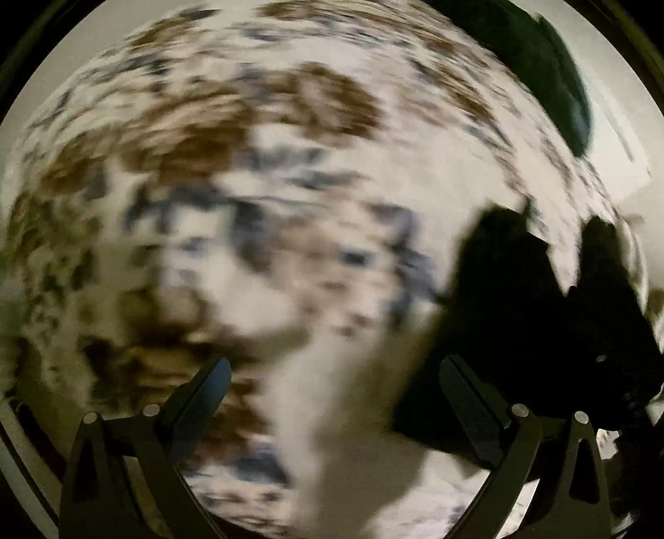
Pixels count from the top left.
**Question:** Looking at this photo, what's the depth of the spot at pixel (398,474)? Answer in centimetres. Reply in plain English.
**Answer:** The spot at pixel (398,474) is at a depth of 19.4 centimetres.

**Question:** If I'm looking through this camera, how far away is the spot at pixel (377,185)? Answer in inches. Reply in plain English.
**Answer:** The camera is separated from the spot at pixel (377,185) by 8.6 inches.

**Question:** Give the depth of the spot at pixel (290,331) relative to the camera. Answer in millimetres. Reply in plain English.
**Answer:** In this image, the depth of the spot at pixel (290,331) is roughly 191 millimetres.

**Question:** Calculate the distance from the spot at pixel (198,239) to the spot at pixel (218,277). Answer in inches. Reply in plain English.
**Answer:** From the spot at pixel (198,239) to the spot at pixel (218,277) it is 1.5 inches.

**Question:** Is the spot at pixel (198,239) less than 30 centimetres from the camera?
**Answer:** Yes.

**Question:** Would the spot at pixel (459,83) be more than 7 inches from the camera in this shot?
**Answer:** Yes.

